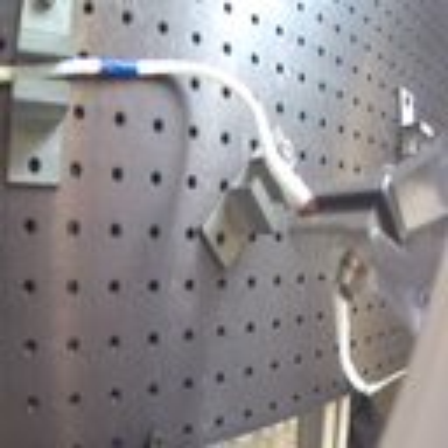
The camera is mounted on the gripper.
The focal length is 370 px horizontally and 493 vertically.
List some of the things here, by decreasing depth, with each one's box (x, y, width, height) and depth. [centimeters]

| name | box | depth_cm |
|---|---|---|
| silver metal bracket | [399, 88, 35, 70] | 36.6 |
| gray bracket | [203, 154, 81, 116] | 24.4 |
| silver metal bracket | [7, 0, 67, 186] | 16.6 |
| gray bracket | [7, 80, 63, 106] | 16.6 |
| gray bracket | [18, 0, 56, 60] | 16.3 |

